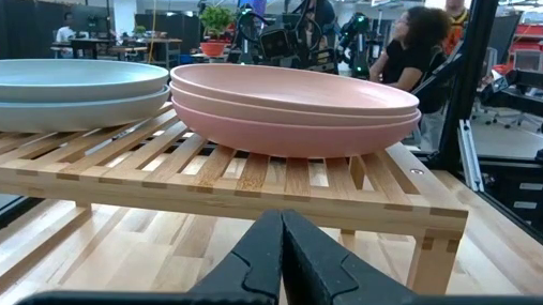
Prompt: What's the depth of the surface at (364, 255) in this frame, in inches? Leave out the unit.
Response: 17.1

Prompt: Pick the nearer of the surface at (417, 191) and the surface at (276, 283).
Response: surface at (276, 283)

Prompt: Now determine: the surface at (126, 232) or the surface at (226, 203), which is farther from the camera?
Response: surface at (126, 232)

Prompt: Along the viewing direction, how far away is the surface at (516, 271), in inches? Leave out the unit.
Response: 16.7

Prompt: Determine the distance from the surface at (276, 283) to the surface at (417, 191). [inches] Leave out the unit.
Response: 7.0

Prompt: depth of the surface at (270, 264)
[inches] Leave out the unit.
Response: 2.6

